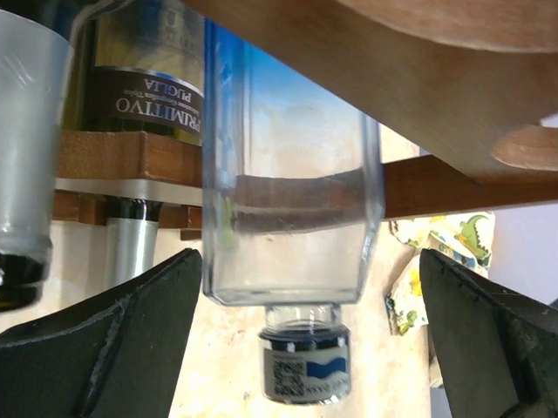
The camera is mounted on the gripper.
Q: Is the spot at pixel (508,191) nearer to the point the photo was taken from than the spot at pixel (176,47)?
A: yes
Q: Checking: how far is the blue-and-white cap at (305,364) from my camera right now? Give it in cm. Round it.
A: 12 cm
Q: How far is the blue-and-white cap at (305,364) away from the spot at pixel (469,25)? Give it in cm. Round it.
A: 11 cm
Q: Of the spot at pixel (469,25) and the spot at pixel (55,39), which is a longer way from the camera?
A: the spot at pixel (55,39)
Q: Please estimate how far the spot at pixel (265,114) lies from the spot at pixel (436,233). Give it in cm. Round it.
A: 61 cm
